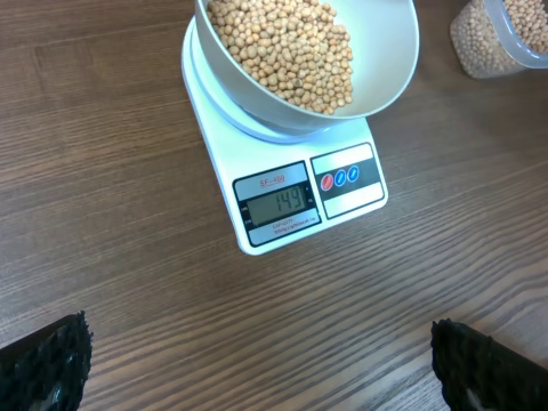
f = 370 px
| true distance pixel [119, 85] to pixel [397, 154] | 267 mm |
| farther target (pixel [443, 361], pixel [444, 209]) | pixel [444, 209] |
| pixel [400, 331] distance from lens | 343 mm |
